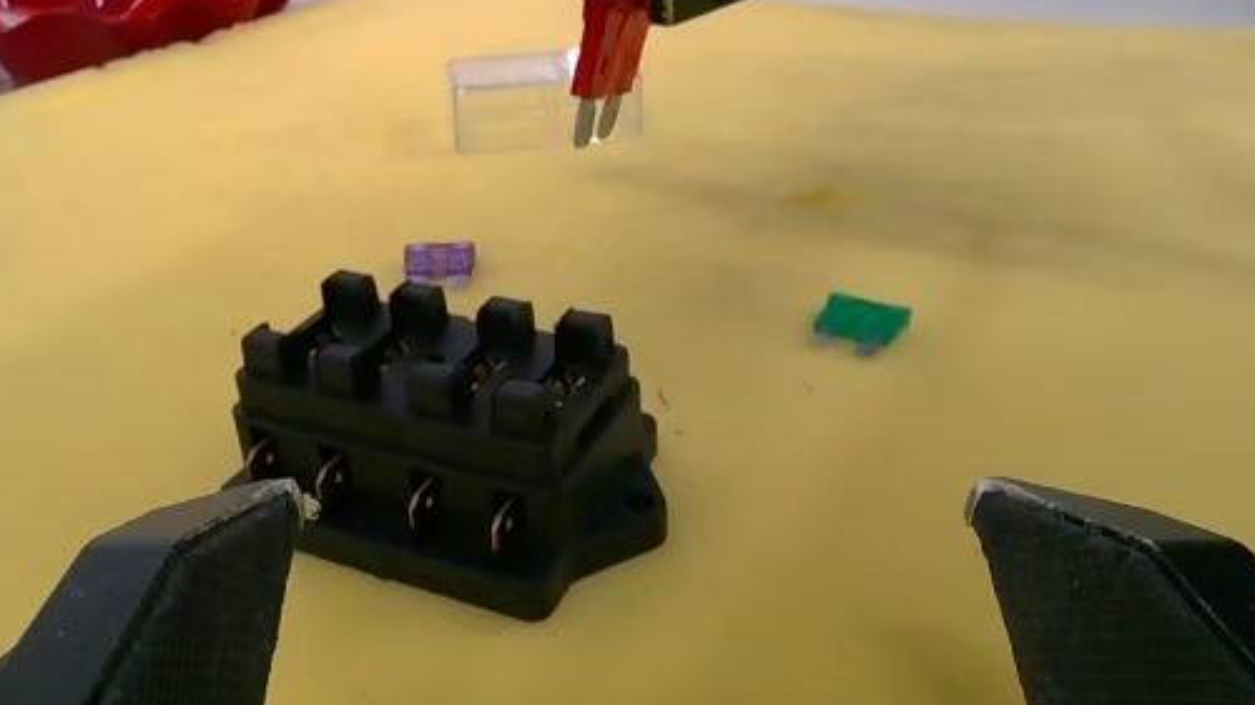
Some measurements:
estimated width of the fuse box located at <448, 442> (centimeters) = 4.9
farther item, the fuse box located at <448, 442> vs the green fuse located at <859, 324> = green fuse
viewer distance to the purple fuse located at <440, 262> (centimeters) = 26.5
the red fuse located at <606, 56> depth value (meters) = 0.129
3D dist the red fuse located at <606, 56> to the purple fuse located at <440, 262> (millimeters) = 140
